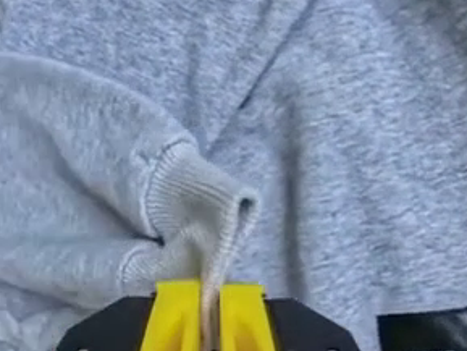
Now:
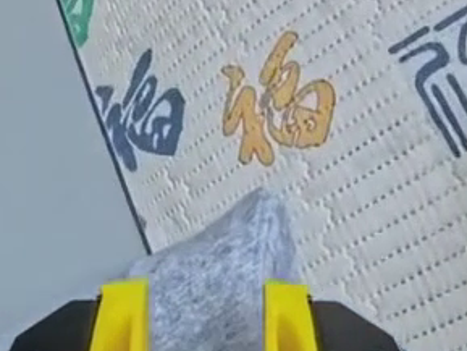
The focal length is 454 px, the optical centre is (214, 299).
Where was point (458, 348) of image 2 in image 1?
out of view
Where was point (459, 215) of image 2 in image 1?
out of view
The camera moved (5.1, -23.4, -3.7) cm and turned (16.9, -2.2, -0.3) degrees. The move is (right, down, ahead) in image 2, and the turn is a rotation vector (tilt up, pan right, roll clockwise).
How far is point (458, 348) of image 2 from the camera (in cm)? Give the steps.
In image 1: out of view, so can't triangulate
Depth ≈ 22.9 cm
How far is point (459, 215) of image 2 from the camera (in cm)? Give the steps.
In image 1: out of view, so can't triangulate
Depth ≈ 22.2 cm
